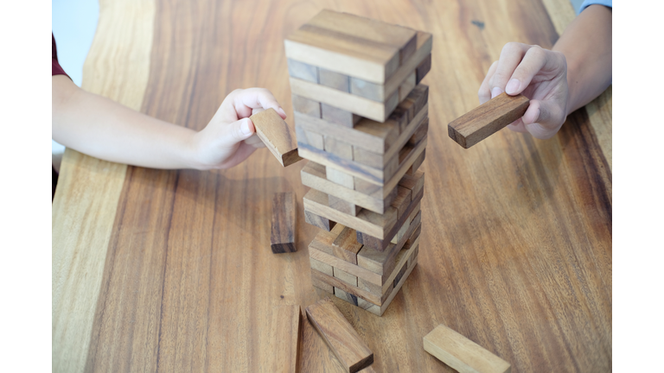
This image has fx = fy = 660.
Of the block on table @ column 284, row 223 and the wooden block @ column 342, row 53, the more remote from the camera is the block on table.
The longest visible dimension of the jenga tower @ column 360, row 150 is 185 millimeters.
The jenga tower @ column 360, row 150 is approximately 78 millimeters in width.
